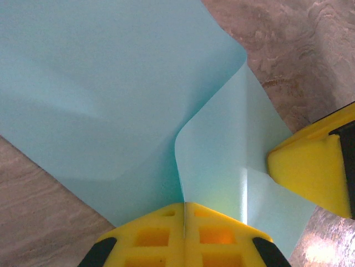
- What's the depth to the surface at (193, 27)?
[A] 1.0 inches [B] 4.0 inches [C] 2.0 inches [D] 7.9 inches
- B
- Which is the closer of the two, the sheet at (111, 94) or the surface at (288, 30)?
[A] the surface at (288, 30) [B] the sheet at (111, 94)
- B
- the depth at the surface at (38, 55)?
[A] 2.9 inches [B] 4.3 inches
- A
